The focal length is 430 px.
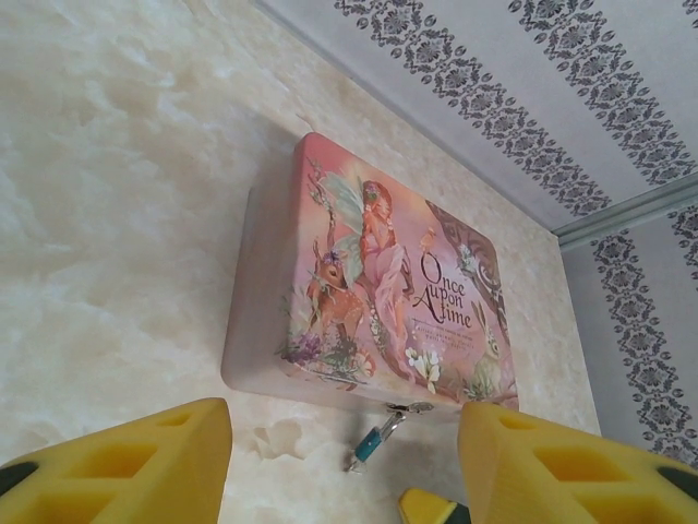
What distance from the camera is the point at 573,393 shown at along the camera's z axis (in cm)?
64.8

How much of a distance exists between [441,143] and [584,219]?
386 millimetres

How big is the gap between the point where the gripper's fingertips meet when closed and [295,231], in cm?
18.8

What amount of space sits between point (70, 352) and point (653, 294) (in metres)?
0.854

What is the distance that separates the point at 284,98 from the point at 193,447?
42.0 centimetres

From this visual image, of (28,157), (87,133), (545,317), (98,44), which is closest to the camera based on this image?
(28,157)

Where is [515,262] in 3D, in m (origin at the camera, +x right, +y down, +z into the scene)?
(0.273, -0.005, 0.672)

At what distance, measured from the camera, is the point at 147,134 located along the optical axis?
1.057 ft

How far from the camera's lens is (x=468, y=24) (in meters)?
0.518

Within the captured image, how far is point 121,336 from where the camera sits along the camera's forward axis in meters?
0.262

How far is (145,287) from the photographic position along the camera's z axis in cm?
28.2

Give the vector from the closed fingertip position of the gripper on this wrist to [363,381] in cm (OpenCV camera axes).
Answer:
(1.3, 3.7, 17.1)

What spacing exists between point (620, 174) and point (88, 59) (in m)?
0.793

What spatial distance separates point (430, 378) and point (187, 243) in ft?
0.660

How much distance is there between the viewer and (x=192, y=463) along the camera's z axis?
72mm

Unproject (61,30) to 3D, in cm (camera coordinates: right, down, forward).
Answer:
(-20.1, -16.9, 30.5)

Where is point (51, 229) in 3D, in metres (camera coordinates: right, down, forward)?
(-0.175, -0.022, 0.256)

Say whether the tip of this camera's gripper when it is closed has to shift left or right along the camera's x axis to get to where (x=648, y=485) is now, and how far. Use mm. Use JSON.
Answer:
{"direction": "right", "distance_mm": 42}

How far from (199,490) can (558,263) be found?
840mm

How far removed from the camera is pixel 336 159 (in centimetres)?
32.2

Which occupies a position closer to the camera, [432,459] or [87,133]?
[87,133]

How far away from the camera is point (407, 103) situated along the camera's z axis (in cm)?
61.5

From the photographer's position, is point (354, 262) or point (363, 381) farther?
point (354, 262)

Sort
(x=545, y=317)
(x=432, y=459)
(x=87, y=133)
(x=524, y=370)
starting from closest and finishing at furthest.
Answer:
(x=87, y=133)
(x=432, y=459)
(x=524, y=370)
(x=545, y=317)

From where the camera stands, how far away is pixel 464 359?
34.3 centimetres

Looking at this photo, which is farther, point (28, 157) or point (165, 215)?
point (165, 215)

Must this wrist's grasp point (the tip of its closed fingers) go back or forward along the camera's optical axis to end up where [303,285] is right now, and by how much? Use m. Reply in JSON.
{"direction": "forward", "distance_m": 0.164}
